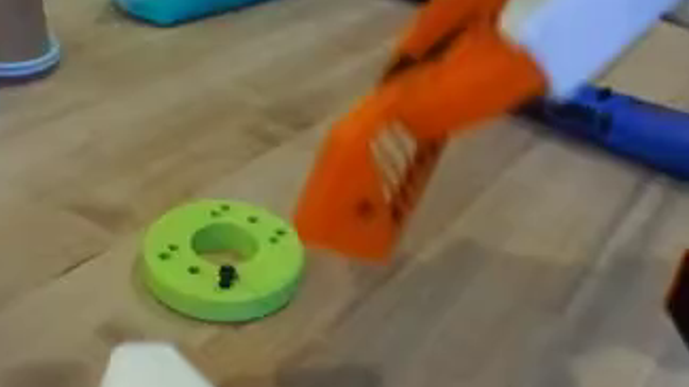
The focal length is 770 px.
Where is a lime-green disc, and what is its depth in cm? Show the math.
Location: (194, 262)
Opposite edges: (141, 261), (303, 261)
Span in pixels = 303 − 141 = 162 px
Actual span ≈ 8.6 cm
Distance = focal length × actual span ÷ span in pixels = 770 × 8.6 ÷ 162 = 40.9 cm
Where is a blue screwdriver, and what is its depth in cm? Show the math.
Location: (670, 141)
Opposite edges: (645, 164), (663, 108)
Span in pixels = √((663 − 645)² + (164 − 108)²) = 59 px
Actual span ≈ 4.3 cm
Distance = focal length × actual span ÷ span in pixels = 770 × 4.3 ÷ 59 = 56.1 cm
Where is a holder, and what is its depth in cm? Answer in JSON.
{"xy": [1, 7], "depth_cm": 54.7}
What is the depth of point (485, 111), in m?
0.26
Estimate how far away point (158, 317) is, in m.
0.40
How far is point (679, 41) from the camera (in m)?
0.83
